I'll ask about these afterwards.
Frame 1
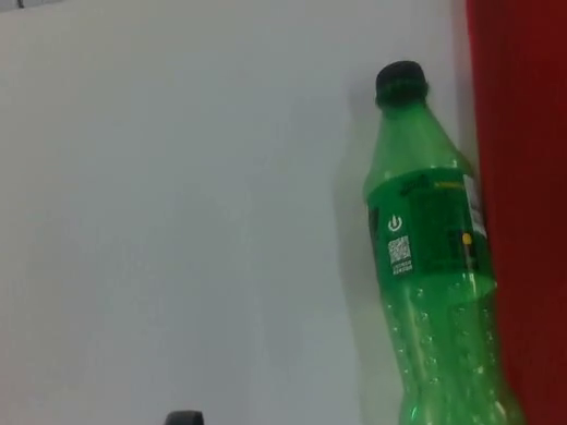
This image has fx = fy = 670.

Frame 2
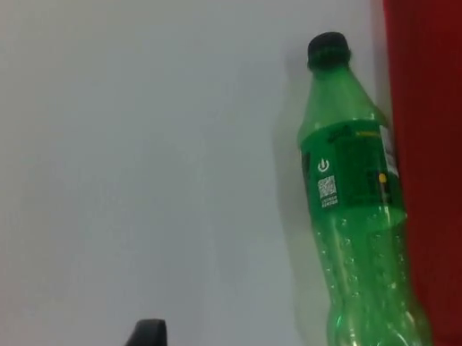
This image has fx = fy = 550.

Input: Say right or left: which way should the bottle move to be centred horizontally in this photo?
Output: Left.
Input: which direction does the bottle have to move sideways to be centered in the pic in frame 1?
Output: Left.
